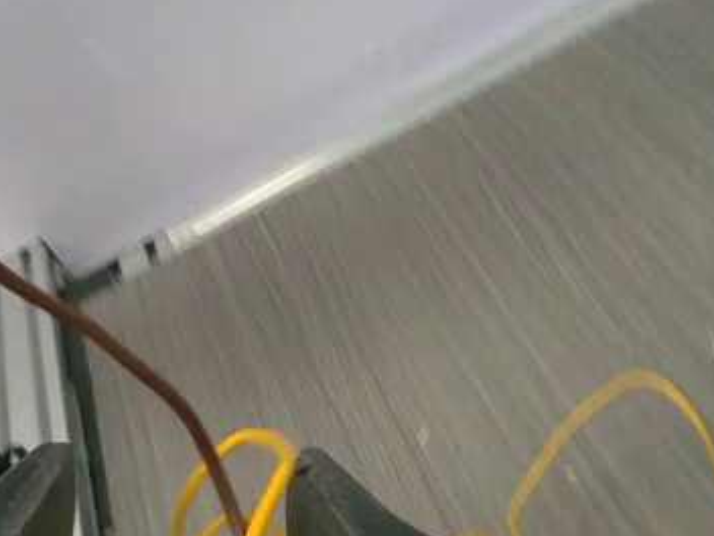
What's the z-distance of pixel (431, 53) from the camera? Measure in cm. Round it. 67 centimeters.
Which one is deeper in the image, pixel (80, 514) or pixel (307, 51)? Pixel (307, 51).
Which is more close to camera, pixel (268, 11) or pixel (187, 431)? Pixel (187, 431).
Is pixel (546, 305) more than 20 centimeters from where the picture was taken? True or false? True.
Tell me how far into the scene pixel (635, 364) sits, measured from the camera. Measure in cm. Round it. 42 centimeters.
If I drew a straight line from pixel (431, 53) to pixel (546, 305), how long would it be? Measure in cm. Round it. 28 centimeters.
